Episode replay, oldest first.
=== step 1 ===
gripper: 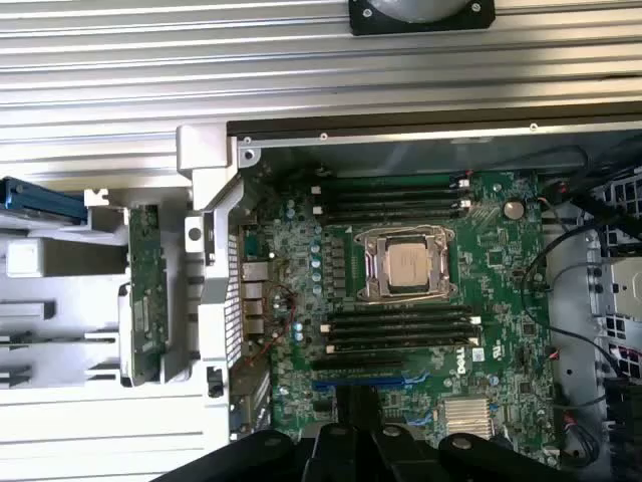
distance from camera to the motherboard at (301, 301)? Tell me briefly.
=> Roughly 40.2 centimeters.
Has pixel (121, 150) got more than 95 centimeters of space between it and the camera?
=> No
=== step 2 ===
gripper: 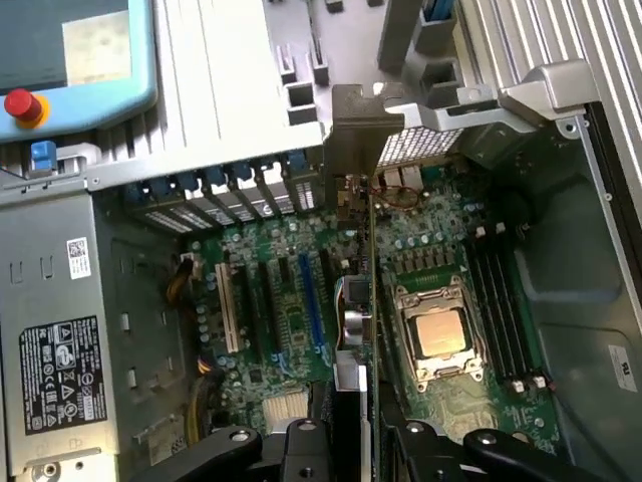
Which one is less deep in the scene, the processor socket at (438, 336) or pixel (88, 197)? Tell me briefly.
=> Closer: pixel (88, 197)
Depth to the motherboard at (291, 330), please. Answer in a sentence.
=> It's about 38.9 centimeters away.
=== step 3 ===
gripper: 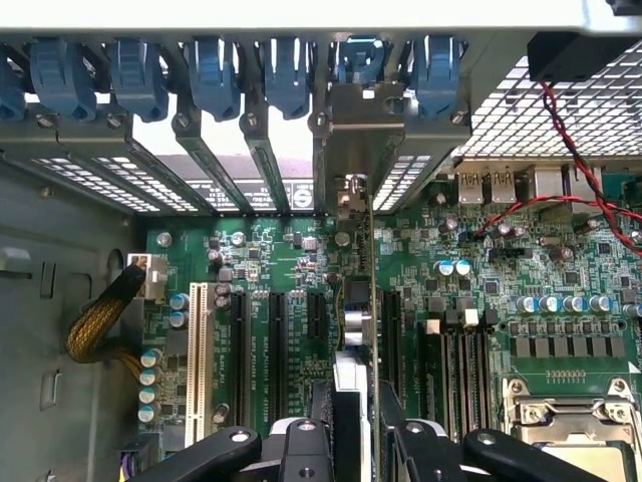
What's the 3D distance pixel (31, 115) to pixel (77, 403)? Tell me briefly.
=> Roughly 12.2 centimeters in a straight line.
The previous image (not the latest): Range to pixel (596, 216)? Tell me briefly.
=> 25.6 centimeters, roughly.
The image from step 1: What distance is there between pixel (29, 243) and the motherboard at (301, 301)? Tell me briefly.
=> Roughly 23.2 centimeters.
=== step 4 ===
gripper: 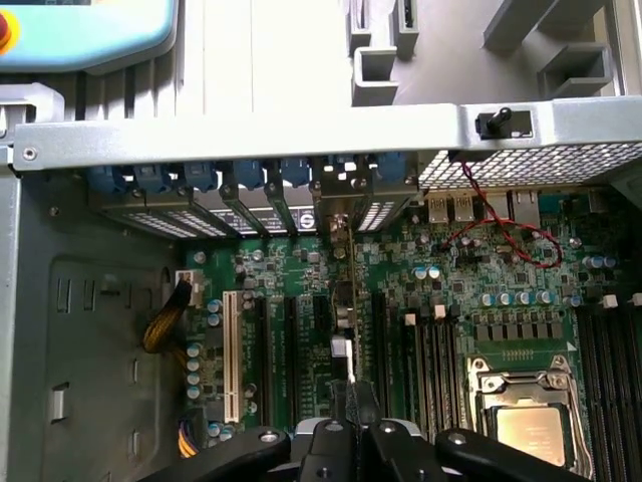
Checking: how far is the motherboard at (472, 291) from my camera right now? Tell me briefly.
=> Maybe 28.0 centimeters.
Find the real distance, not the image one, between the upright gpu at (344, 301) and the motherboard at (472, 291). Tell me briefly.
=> Looks like 11.2 centimeters.
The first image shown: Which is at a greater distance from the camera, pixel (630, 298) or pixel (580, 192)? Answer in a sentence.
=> Pixel (580, 192) is deeper.
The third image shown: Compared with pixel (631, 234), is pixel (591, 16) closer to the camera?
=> Yes
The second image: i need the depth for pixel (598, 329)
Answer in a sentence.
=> It's roughly 28.2 centimeters from the lens.
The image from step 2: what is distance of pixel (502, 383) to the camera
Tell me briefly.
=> Depth: 37.2 centimeters.
